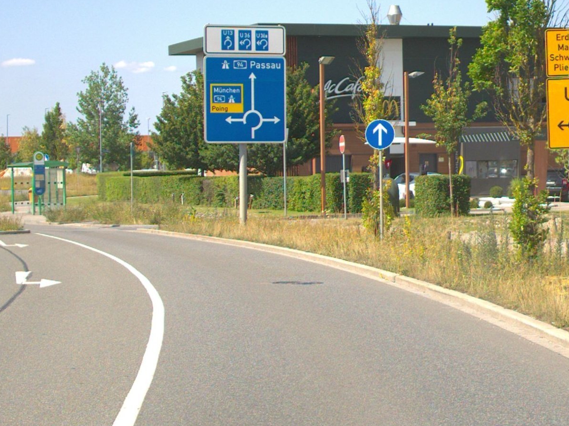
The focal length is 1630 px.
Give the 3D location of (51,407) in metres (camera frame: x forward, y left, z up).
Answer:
(11.04, 1.56, -1.30)

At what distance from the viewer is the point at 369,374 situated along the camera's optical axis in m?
12.7

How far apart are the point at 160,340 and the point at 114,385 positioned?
3.47 m

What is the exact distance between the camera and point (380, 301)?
20586 mm

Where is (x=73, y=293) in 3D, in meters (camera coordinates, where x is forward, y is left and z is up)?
(22.28, 2.87, -1.09)

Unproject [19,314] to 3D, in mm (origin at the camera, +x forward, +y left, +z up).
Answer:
(18816, 3041, -1159)

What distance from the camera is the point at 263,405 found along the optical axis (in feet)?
36.2

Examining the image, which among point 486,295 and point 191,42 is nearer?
point 486,295

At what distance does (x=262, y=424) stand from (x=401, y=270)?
53.6 ft

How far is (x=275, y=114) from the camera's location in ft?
161

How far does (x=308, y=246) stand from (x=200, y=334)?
19177 millimetres

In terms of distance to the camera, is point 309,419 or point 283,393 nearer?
point 309,419

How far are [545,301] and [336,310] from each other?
2780 mm

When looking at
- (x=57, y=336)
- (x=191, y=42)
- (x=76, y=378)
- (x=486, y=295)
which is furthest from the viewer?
(x=191, y=42)

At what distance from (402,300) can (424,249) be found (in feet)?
24.6

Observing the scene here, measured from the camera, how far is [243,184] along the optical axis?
7488 cm

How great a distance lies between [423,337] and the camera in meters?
16.0

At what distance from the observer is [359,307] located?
19.8 m

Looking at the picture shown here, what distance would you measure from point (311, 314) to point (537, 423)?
851 centimetres

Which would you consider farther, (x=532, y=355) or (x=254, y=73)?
(x=254, y=73)

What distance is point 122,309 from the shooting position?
19.5 meters

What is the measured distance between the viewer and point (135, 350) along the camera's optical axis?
47.7 feet

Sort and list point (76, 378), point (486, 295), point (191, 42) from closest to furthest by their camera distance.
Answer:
point (76, 378) → point (486, 295) → point (191, 42)
